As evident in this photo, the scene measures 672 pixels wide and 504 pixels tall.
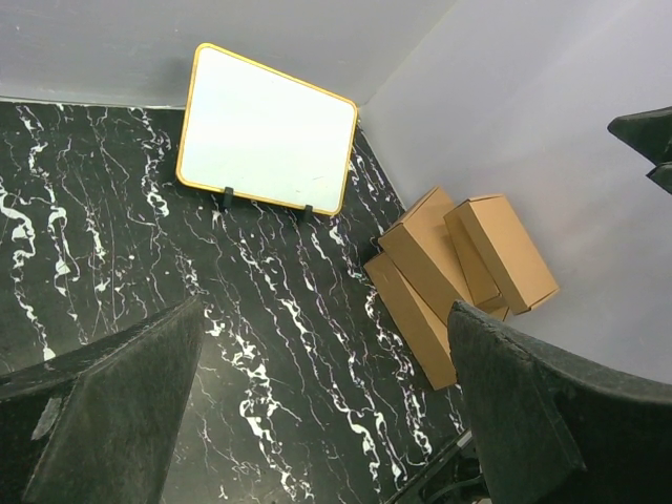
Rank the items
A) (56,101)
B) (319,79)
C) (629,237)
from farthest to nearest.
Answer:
(319,79), (629,237), (56,101)

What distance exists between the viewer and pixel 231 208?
0.67 m

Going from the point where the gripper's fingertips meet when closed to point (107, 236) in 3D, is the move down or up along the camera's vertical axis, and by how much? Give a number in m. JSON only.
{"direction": "up", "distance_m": 0.042}

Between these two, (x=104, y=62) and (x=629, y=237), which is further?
(x=629, y=237)

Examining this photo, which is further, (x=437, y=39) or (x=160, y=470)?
(x=437, y=39)

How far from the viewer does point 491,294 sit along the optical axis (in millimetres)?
677

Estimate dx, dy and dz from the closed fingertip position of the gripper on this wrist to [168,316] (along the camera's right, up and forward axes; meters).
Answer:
(-0.044, 0.001, -0.031)

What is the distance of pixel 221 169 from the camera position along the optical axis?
0.63m

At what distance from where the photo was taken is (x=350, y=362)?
0.66 m

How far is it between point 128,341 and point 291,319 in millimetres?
542

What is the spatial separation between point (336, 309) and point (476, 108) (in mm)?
510

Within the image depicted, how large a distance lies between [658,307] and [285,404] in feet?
2.07

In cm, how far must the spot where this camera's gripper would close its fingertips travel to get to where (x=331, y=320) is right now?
53.4

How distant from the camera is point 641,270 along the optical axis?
686mm

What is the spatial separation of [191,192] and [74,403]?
0.60 metres

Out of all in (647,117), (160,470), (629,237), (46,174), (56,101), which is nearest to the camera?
(160,470)

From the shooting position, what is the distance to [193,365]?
0.14m

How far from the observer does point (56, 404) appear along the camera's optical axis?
6.9cm

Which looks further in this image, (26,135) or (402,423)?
(402,423)

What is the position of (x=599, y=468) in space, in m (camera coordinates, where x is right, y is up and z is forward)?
(0.043, -0.034, 0.065)

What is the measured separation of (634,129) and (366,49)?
1.985 feet

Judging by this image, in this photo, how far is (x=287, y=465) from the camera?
528 millimetres

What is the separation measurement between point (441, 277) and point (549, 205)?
0.897ft

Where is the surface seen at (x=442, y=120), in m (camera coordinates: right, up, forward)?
(0.250, 0.294, 0.897)

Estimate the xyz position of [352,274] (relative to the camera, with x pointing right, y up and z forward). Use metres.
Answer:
(0.044, -0.036, 0.751)

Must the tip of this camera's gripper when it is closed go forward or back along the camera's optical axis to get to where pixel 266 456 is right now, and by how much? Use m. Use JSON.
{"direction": "forward", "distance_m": 0.369}

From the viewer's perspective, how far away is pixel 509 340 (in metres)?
0.10
